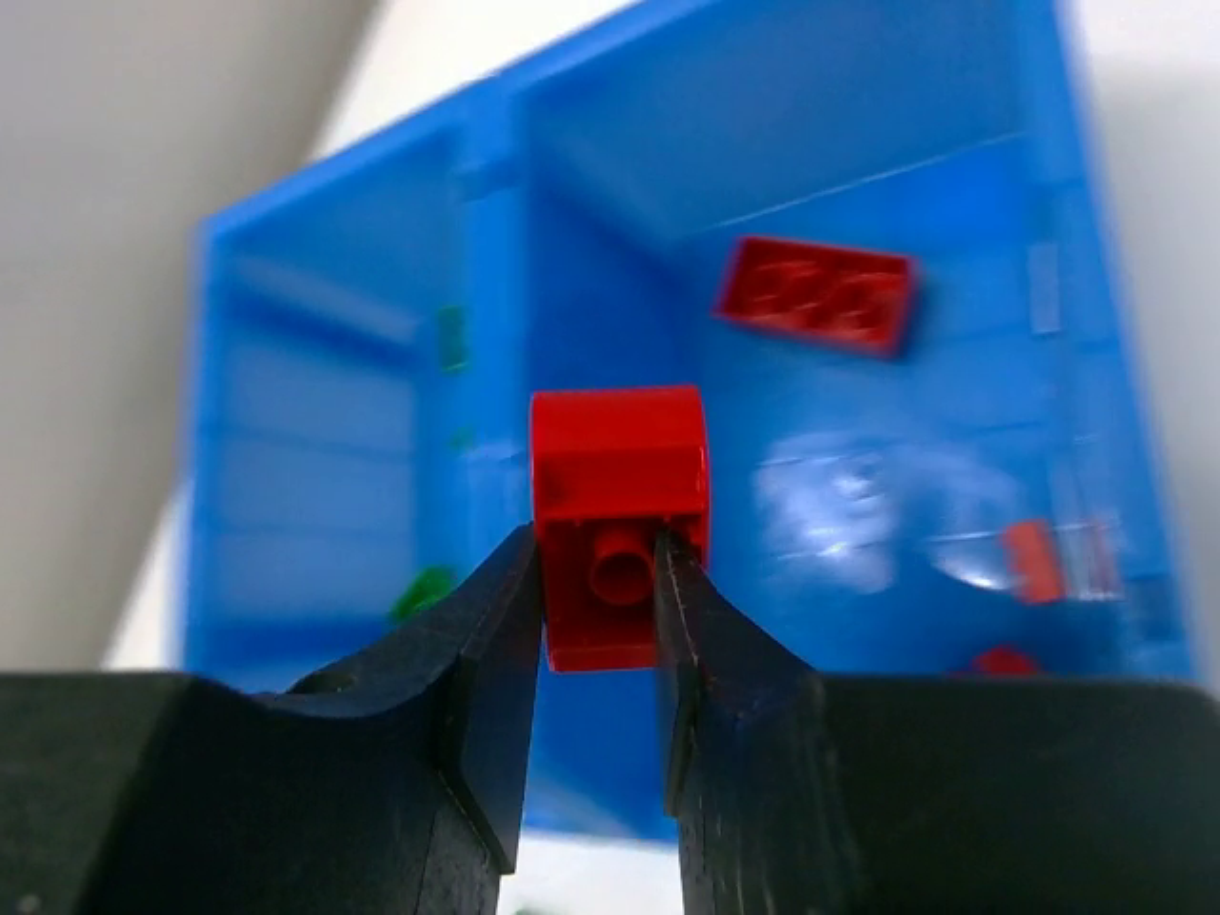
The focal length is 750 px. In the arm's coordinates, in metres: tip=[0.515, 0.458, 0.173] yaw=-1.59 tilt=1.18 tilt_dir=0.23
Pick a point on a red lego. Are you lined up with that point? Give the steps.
Red lego: at (616, 456)
Where the gripper would land if it went straight down: (597, 548)
Gap right in the picture ≈ 0.014 m
Gap up in the picture ≈ 0.014 m
Picture right, in the arm's axes = (cos(yaw), sin(yaw)) = (cos(-1.59), sin(-1.59)) = (-0.019, -1.000)
Picture up, in the arm's axes = (-sin(yaw), cos(yaw)) = (1.000, -0.019)
Move = gap right × picture right + gap up × picture up = 0.014 × (-0.019, -1.000) + 0.014 × (1.000, -0.019) = (0.014, -0.014) m
New position = tip + move = (0.515, 0.458) + (0.014, -0.014) = (0.529, 0.444) m
Distance to move = √(0.014² + (-0.014)²) = 0.01980 m
Lined up (within 0.02 m)? 0.01980 < 0.02, so yes
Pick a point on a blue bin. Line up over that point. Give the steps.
Blue bin: at (530, 237)
Where the gripper would land if it went straight down: (597, 548)
Gap right in the picture ≈ -0.047 m
Gap up in the picture ≈ 0.098 m
Picture right, in the arm's axes = (cos(yaw), sin(yaw)) = (cos(-1.59), sin(-1.59)) = (-0.019, -1.000)
Picture up, in the arm's axes = (-sin(yaw), cos(yaw)) = (1.000, -0.019)
Move = gap right × picture right + gap up × picture up = -0.047 × (-0.019, -1.000) + 0.098 × (1.000, -0.019) = (0.099, 0.045) m
New position = tip + move = (0.515, 0.458) + (0.099, 0.045) = (0.614, 0.503) m
Distance to move = √(0.099² + 0.045²) = 0.109 m
Already lined up (within 0.02 m)? 0.109 ≥ 0.02, so no
